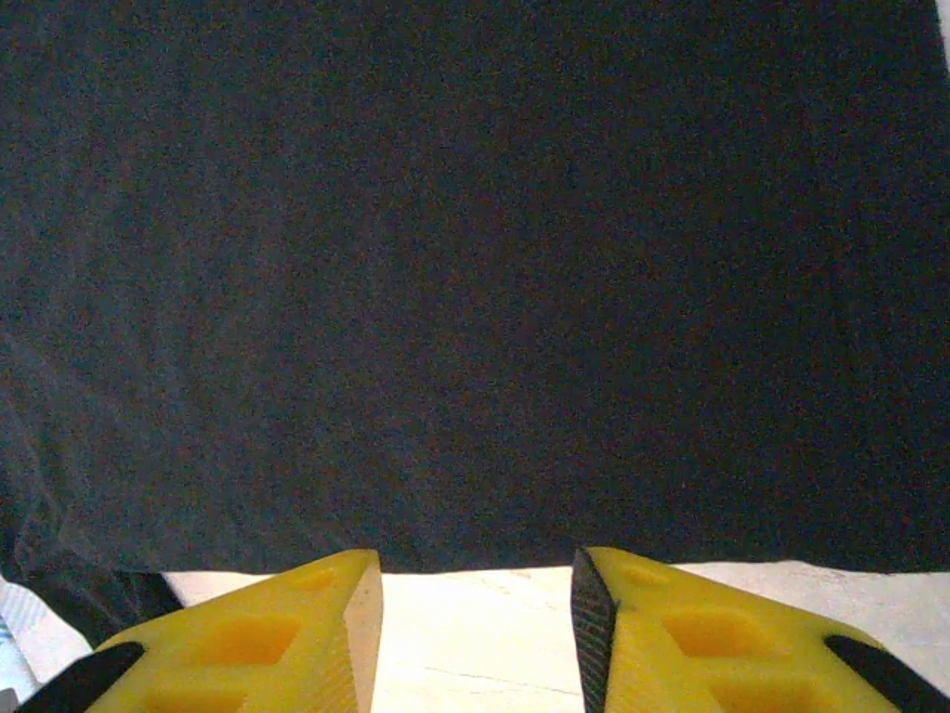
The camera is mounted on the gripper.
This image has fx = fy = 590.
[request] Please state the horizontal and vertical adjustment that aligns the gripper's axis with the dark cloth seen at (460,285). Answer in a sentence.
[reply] To center the dark cloth seen at (460,285) on the tool axis, the gripper moves 0.004 m left and 0.019 m up.
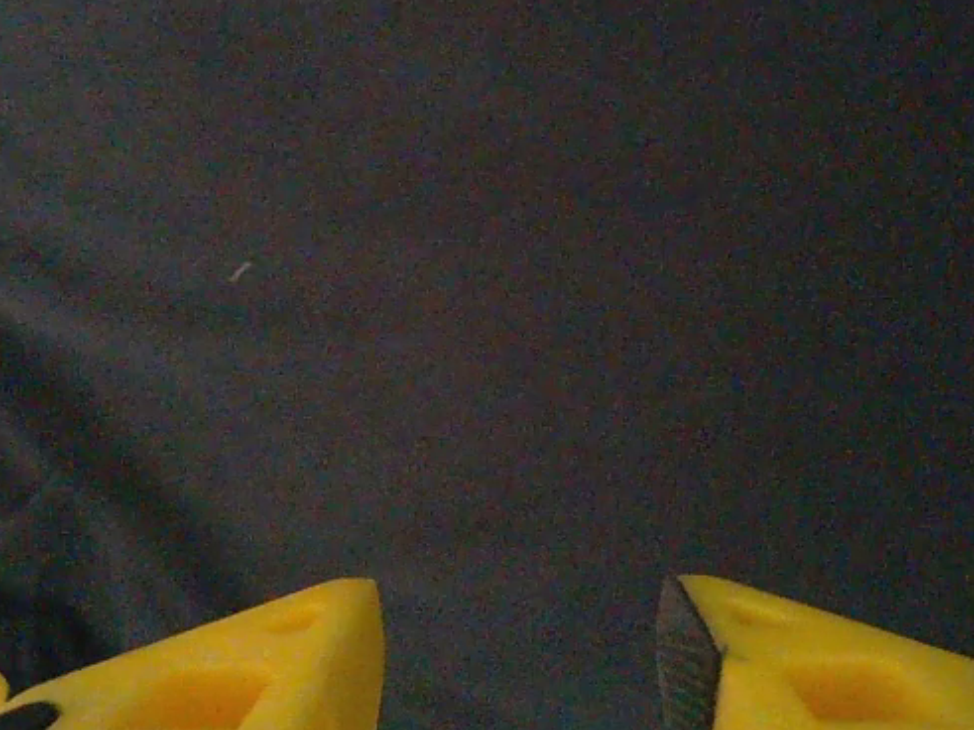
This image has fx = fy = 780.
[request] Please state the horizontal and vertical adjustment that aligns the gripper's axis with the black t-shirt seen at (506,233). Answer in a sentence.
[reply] To center the black t-shirt seen at (506,233) on the tool axis, the gripper moves 0.002 m left and 0.009 m up.
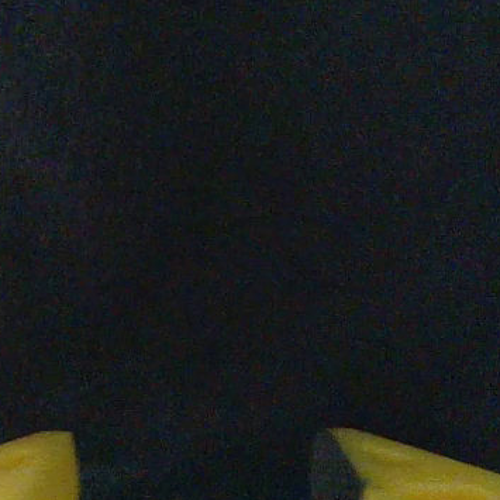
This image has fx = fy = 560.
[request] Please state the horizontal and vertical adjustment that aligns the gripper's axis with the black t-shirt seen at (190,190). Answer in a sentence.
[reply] To center the black t-shirt seen at (190,190) on the tool axis, the gripper moves 0.001 m left and 0.042 m up.
